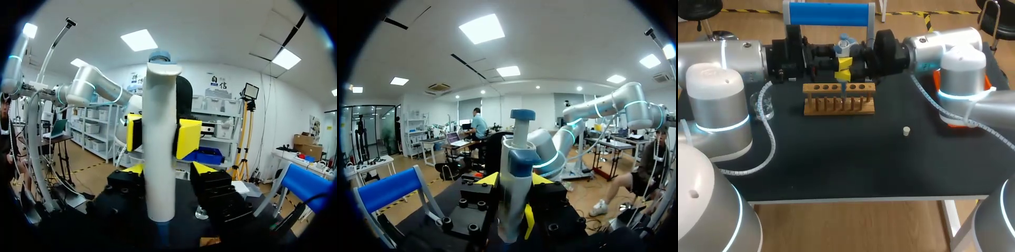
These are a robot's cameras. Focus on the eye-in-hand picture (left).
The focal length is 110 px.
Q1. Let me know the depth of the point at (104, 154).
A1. 7.6 ft.

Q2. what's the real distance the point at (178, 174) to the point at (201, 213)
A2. 5.1 ft.

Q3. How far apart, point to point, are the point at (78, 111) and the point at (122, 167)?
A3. 7.9 ft.

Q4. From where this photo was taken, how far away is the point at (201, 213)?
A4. 0.9 ft.

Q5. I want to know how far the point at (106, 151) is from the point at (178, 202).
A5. 7.6 ft.

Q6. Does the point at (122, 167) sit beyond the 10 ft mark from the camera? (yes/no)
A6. No.

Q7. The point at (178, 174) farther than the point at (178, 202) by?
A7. 4.3 ft.

